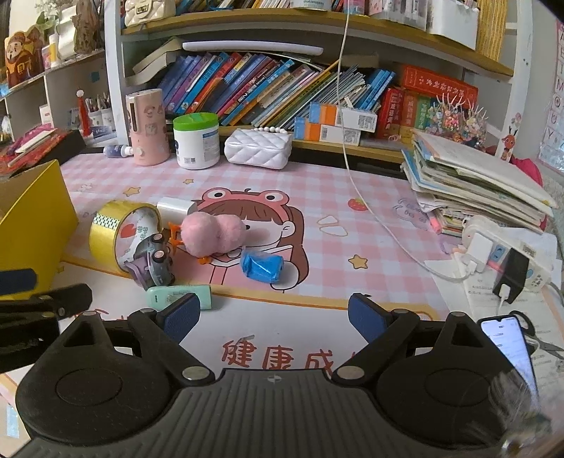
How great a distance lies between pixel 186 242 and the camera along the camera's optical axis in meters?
0.29

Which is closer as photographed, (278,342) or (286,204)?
(278,342)

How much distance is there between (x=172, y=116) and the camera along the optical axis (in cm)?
60.8

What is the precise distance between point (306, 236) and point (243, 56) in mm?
464

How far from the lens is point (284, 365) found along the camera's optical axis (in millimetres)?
217

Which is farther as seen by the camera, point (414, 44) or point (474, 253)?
point (414, 44)

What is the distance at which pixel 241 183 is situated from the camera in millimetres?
470

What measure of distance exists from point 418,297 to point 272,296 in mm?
178

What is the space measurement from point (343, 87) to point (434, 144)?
259 millimetres

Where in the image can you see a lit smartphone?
(507,343)

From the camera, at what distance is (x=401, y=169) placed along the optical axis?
52.7 cm

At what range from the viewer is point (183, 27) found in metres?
0.47

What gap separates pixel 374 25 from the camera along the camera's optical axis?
362 mm

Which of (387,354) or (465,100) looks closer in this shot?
(387,354)

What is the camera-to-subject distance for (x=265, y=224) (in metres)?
0.38

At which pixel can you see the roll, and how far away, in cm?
(105, 234), 23.9 cm

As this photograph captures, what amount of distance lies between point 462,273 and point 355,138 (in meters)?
0.37

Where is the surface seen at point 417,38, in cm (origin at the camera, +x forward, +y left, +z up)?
(35.9, -29.4, 39.6)

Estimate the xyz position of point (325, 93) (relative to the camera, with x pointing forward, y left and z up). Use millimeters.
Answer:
(532, -123, 321)
